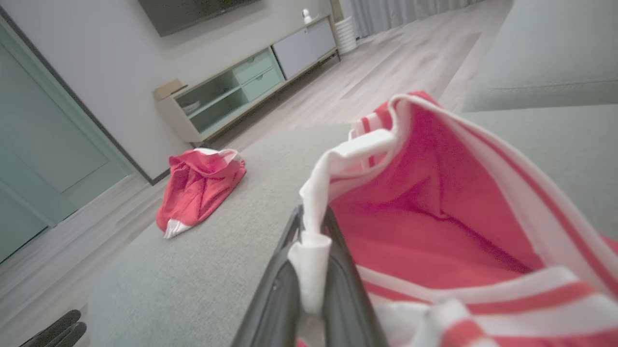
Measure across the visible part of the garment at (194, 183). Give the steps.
True size ≈ 13.6 cm
Edges: (162, 203), (240, 156)
Apparent size = √((240 − 162)² + (203 − 156)²) = 91 px
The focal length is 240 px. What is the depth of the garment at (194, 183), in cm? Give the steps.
Depth = focal length × true size / apparent size = 240 × 13.6 / 91 = 35.9 cm
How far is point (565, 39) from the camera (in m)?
0.359
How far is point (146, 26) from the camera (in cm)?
171.8
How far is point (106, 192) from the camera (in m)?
2.402
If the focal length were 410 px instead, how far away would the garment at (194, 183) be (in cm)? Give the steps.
Depth = focal length × true size / apparent size = 410 × 13.6 / 91 = 61.3 cm
